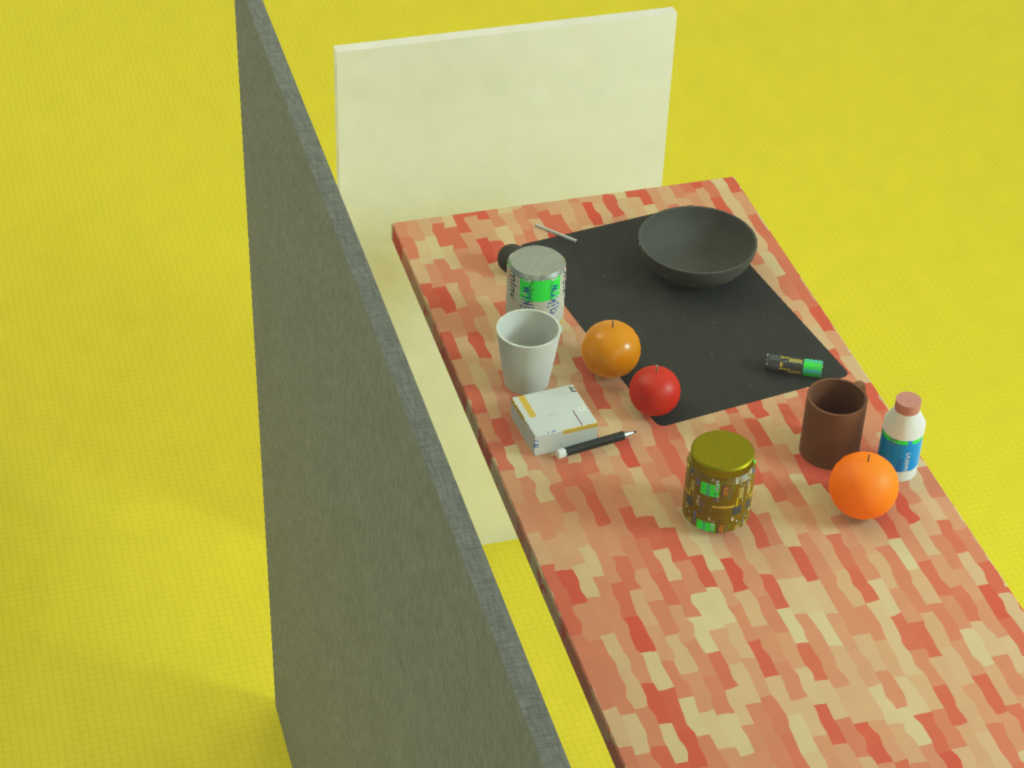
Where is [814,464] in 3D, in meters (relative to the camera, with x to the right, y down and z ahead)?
(0.362, 0.096, 2.511)

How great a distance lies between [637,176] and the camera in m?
3.33

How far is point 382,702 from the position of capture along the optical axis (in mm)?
2327

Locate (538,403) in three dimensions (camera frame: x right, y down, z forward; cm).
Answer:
(3.2, 2.4, 254.1)

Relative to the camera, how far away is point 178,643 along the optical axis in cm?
352.9

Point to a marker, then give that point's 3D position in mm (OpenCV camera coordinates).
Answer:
[593,444], at (98, 73, 2517)

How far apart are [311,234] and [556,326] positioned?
1.308ft

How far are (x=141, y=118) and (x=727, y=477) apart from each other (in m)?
2.79

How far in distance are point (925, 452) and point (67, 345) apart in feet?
5.53

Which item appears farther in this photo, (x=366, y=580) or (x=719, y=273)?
(x=719, y=273)

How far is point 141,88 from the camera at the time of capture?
4.93 metres

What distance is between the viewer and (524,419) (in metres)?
2.52

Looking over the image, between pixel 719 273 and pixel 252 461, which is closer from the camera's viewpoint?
pixel 719 273

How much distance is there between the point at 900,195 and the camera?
4.67 metres

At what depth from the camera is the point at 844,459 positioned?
242.4 cm

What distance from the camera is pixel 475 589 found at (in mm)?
1751

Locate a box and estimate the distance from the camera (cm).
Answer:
(553, 419), 251.8 cm

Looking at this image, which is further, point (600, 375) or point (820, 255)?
point (820, 255)

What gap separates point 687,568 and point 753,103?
9.061 ft
